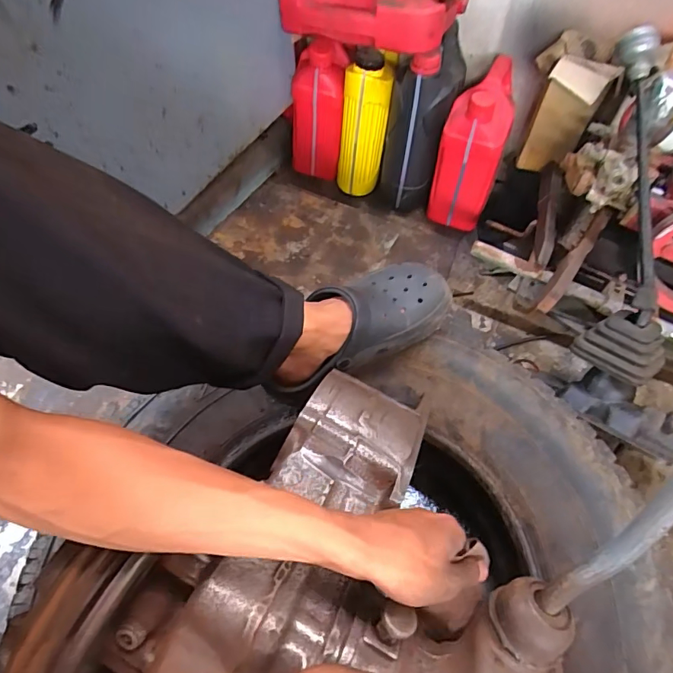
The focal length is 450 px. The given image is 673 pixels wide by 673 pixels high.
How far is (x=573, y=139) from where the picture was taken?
826 mm

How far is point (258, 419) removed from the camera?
0.607 meters

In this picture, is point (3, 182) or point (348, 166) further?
point (348, 166)

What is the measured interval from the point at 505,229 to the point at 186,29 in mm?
693

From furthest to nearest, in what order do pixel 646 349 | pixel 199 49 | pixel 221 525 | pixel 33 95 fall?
pixel 199 49 > pixel 646 349 > pixel 33 95 > pixel 221 525

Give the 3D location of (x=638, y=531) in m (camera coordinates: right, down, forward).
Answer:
(0.198, 0.128, 0.297)

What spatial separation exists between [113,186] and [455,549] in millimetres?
369

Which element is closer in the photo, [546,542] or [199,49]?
[546,542]

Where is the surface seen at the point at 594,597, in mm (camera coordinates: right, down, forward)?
(272, 275, 479)

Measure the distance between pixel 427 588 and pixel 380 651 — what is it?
3.09 inches

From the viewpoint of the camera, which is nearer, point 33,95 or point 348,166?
point 33,95

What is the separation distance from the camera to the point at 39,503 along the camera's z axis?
281 mm

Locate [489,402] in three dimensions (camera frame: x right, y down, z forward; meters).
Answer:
(0.198, 0.085, 0.589)

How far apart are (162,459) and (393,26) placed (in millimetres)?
785

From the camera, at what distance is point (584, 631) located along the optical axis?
0.466 meters

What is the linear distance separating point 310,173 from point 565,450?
827 mm

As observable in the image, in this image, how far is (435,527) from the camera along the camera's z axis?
0.345m

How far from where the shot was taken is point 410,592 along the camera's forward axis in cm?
31.4

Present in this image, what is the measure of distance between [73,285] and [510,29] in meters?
0.909

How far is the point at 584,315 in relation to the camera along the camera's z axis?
85.3cm

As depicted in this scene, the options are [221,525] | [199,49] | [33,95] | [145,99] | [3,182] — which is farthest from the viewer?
[199,49]

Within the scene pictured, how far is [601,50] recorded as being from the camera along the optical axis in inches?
31.75

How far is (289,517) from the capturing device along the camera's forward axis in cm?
31.2
